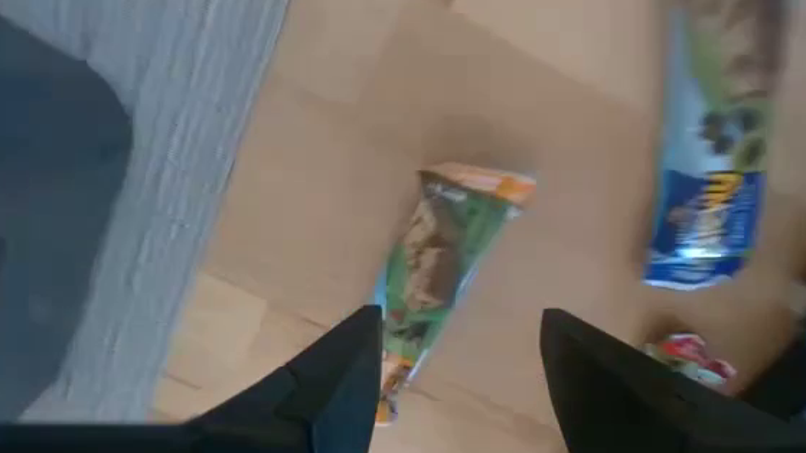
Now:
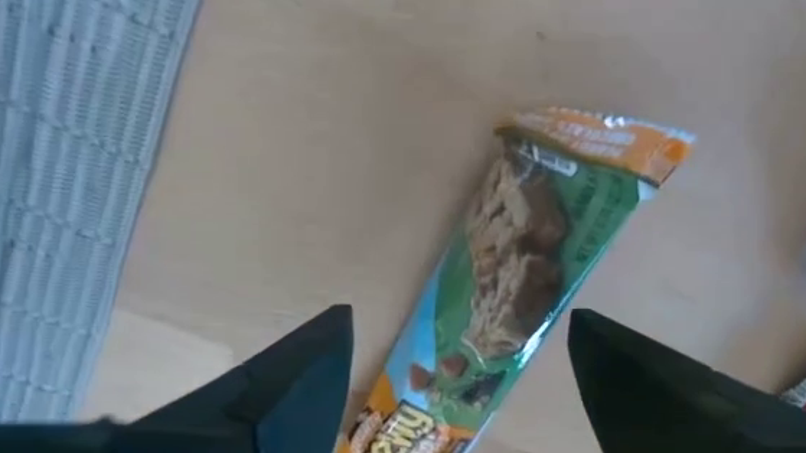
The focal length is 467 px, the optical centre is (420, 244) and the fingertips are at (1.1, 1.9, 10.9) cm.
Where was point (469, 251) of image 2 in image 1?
[403, 244]
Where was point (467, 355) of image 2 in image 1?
[405, 309]
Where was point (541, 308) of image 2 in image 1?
[450, 281]
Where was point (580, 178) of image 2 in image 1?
[467, 203]
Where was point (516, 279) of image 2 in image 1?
[430, 262]
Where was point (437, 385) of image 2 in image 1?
[387, 328]
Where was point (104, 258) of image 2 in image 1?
[195, 241]
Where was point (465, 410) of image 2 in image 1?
[405, 346]
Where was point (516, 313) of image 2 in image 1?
[432, 283]
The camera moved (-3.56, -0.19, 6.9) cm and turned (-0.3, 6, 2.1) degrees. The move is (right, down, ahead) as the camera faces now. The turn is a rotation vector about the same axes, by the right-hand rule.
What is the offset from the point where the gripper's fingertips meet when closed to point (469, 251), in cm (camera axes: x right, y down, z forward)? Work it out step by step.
Match in image 1: (403, 244)
Lens distortion: small
Corrected for the turn = (403, 244) rotated by (0.3, -6, -2.1) degrees = (354, 243)
Shift in x = 354 − 469 = -115 px
Pixels from centre = 354 − 420 = -66 px
Depth = (focal length × move right − pixels from centre × move ahead) / shift = (467 × (-3.56) − (-66) × 6.9) / (-115) = (-1662.52 − (-455.4)) / (-115) = -1207.12 / (-115) = 10.5 cm
Right of the camera = (x − centre x) × depth / focal length = (469 − 420) × 10.5 / 467 = 1.1 cm
Down from the camera = (y − centre y) × depth / focal length = (251 − 244) × 10.5 / 467 = 0.2 cm
From the fingertips = (right, down, depth) − fingertips = (1.1, 0.2, 10.5) − (1.1, 1.9, 10.9) = (0.0, -1.7, -0.4) cm
If I closed now, would that point be between the fingertips? maybe
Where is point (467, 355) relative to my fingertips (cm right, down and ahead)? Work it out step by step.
Match in image 1: (405, 309)
Lens distortion: small
Corrected for the turn = (405, 309) rotated by (0.3, -6, -2.1) degrees = (358, 308)
Shift in x = 358 − 467 = -109 px
Pixels from centre = 358 − 420 = -62 px
Depth = (focal length × move right − pixels from centre × move ahead) / shift = (467 × (-3.56) − (-62) × 6.9) / (-109) = (-1662.52 − (-427.8)) / (-109) = -1234.72 / (-109) = 11.3 cm
Right of the camera = (x − centre x) × depth / focal length = (467 − 420) × 11.3 / 467 = 1.1 cm
Down from the camera = (y − centre y) × depth / focal length = (355 − 244) × 11.3 / 467 = 2.7 cm
From the fingertips = (right, down, depth) − fingertips = (1.1, 2.7, 11.3) − (1.1, 1.9, 10.9) = (0.0, 0.8, 0.4) cm
If I closed now, would that point be between the fingertips? yes
